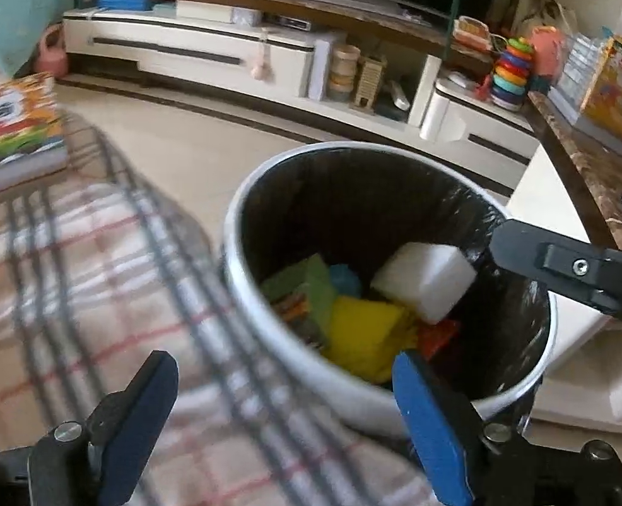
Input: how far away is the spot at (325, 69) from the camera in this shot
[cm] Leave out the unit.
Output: 119.2
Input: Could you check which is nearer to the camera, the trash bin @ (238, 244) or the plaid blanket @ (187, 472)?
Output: plaid blanket
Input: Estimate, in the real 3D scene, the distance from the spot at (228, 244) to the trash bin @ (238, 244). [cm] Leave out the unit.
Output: 0.5
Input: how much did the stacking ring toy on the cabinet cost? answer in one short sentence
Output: i can't tell its price from a photo.
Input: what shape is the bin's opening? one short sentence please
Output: it's round, with a pale rim running around it.
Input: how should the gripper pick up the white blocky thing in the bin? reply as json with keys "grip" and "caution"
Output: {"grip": "reach in from above and pinch it gently on two opposite sides", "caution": "avoid snagging the dark liner or hitting the rim"}
